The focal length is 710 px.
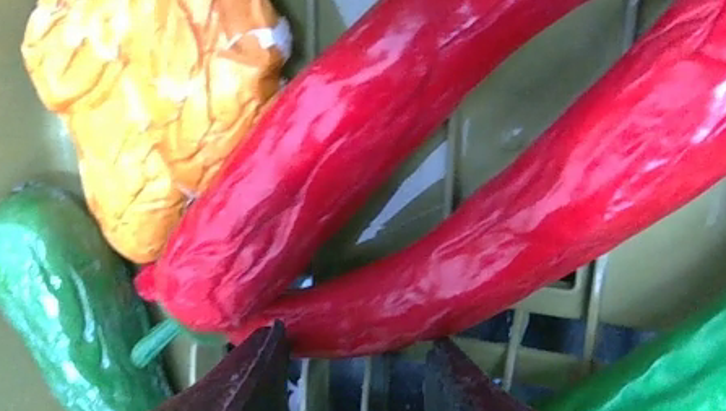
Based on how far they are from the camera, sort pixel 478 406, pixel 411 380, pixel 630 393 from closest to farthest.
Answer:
pixel 478 406 → pixel 630 393 → pixel 411 380

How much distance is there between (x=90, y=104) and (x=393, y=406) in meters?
0.100

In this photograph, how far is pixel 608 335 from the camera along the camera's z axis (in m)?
0.144

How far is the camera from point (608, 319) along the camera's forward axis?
0.472 ft

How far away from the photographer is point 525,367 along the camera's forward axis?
0.498 feet

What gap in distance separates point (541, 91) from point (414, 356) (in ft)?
0.213

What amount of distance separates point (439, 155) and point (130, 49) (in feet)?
0.221

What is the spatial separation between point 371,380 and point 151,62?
86 mm

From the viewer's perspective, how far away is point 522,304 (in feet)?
0.488

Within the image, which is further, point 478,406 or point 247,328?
point 247,328

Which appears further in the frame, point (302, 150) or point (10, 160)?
point (10, 160)

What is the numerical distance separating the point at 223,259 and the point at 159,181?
0.037 metres

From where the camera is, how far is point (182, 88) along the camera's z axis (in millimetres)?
143

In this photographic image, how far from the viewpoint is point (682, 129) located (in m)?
0.101

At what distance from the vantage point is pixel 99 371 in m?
0.168

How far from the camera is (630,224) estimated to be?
0.112 m

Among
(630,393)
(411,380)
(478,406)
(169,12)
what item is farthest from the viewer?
(411,380)

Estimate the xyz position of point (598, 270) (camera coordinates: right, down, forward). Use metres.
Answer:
(0.047, 0.013, 0.141)

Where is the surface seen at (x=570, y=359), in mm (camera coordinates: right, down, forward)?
(44, 33, 148)

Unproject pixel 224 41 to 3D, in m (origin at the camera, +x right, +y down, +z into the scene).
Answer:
(-0.027, -0.031, 0.138)

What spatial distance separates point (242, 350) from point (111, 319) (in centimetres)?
5.9

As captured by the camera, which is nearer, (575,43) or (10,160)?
(575,43)

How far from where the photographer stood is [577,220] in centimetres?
11.2
